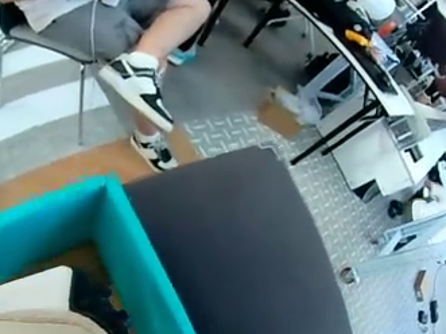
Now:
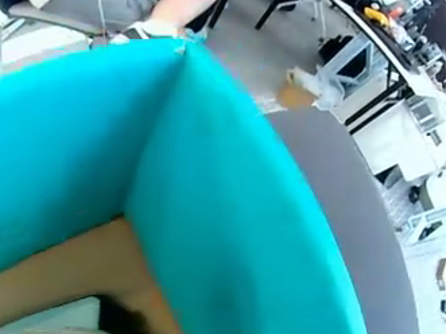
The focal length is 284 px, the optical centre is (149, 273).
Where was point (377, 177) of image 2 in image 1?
[355, 191]
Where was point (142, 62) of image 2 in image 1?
[88, 189]
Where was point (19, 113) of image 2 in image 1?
[39, 212]
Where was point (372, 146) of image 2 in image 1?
[351, 161]
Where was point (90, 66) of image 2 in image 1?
[67, 194]
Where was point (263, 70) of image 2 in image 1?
[247, 89]
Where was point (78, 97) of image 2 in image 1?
[63, 204]
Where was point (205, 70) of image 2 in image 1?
[114, 191]
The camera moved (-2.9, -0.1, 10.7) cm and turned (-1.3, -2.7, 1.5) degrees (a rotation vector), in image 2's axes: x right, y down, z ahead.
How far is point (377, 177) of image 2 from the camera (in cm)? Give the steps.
Match in image 1: (355, 191)
Lens distortion: too large to triangulate
Estimated depth ≈ 139.5 cm
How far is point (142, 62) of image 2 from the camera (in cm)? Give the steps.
Match in image 1: (88, 189)
Lens distortion: too large to triangulate
Estimated depth ≈ 5.6 cm
